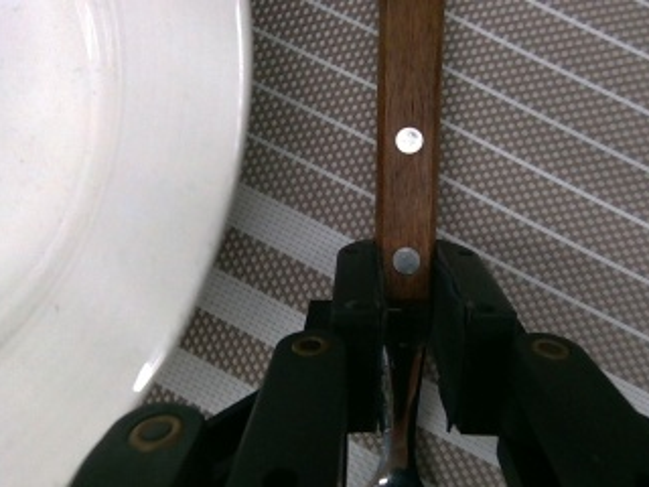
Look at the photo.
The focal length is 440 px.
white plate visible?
yes
